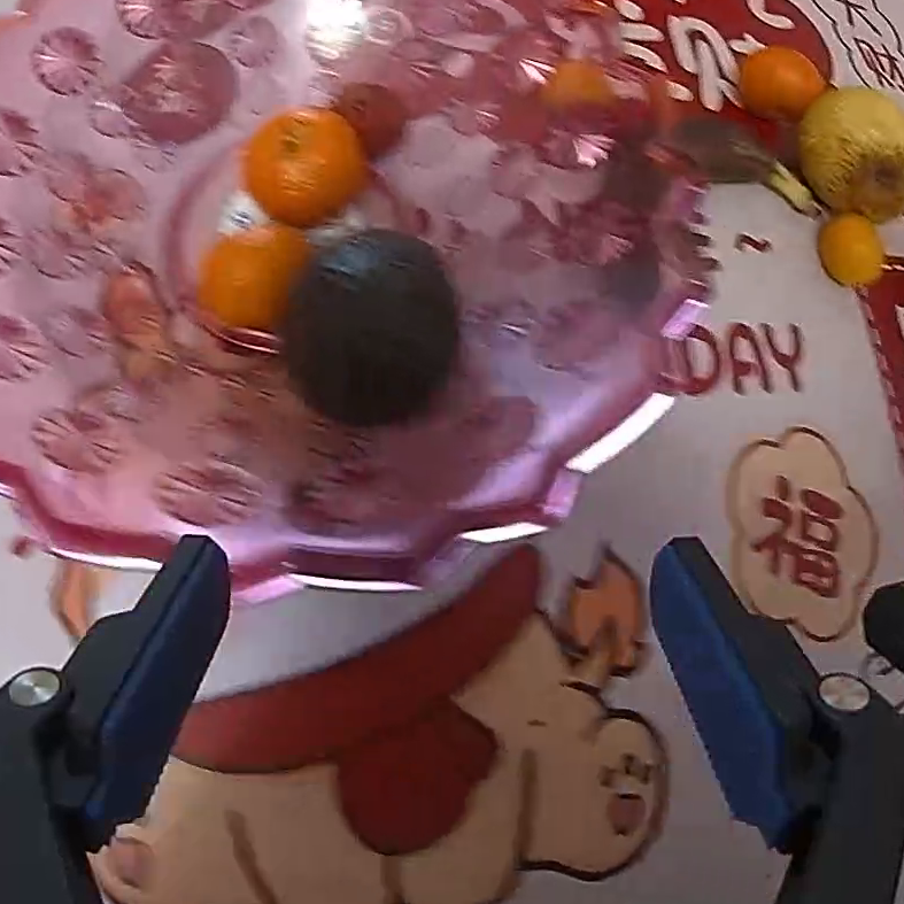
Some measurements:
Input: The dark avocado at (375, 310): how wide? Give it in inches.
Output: 2.0 in
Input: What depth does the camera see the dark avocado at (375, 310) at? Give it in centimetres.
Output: 18.9 cm
